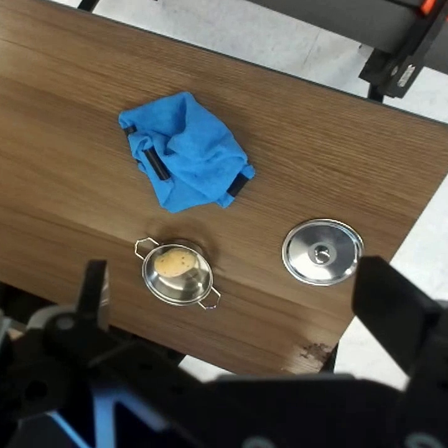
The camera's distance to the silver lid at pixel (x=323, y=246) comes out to 58.6 cm.
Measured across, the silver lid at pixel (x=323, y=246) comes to 9.8 cm.
